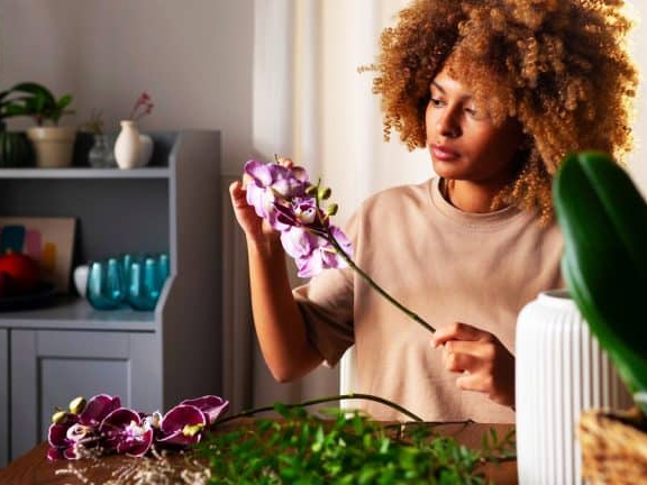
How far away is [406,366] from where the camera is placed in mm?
1907

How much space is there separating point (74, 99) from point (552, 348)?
9.00 ft

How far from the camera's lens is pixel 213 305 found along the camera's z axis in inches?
126

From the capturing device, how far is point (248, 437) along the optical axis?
4.12 ft

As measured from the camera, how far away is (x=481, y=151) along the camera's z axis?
1791 millimetres

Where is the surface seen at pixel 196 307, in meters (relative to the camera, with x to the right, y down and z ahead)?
(-0.35, 0.18, 3.07)

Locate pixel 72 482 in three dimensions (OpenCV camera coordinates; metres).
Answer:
(-0.26, 0.24, 1.14)

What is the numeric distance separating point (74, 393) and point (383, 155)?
104cm

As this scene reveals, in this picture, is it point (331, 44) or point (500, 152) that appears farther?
point (331, 44)

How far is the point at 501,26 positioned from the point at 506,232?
359 millimetres

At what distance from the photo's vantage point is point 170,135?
320 cm

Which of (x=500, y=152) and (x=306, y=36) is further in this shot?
(x=306, y=36)

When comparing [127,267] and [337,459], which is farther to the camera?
[127,267]

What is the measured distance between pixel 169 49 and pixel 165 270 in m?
0.71

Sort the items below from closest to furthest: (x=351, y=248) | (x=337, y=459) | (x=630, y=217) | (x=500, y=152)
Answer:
1. (x=630, y=217)
2. (x=337, y=459)
3. (x=351, y=248)
4. (x=500, y=152)

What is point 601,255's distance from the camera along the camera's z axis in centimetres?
69

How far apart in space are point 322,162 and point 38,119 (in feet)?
2.73

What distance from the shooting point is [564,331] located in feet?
2.81

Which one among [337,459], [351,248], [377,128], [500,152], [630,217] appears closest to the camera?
[630,217]

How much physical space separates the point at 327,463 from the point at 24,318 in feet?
7.19

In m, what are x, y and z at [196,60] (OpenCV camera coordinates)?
(-0.38, -0.55, 3.32)

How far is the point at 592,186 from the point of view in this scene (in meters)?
0.71

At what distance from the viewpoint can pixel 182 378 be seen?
300cm
